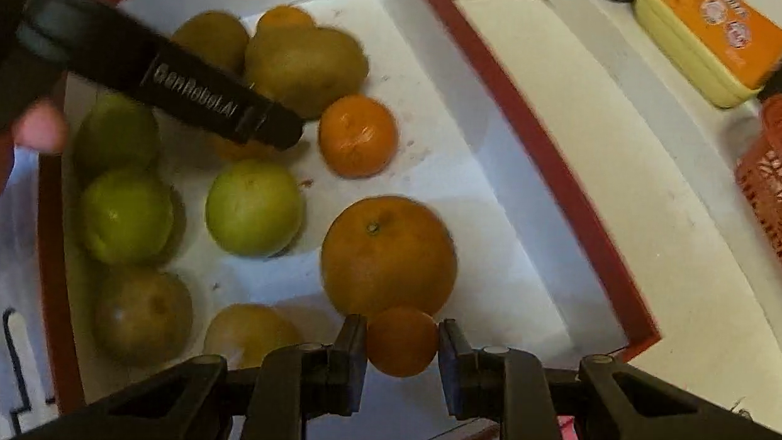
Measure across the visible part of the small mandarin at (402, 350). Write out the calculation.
Physical span: about 2.0 cm
Endpoints: (402, 306), (402, 377)
Span in pixels = 377 - 306 = 71 px
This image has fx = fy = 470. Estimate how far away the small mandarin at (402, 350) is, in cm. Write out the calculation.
Distance = focal length * physical span / span in pixels = 470 * 2.0 / 71 = 13.2 cm
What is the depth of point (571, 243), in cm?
19.8
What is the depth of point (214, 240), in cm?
22.4
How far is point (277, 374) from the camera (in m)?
0.081
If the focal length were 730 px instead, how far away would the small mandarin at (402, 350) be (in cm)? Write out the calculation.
Distance = focal length * physical span / span in pixels = 730 * 2.0 / 71 = 20.6 cm
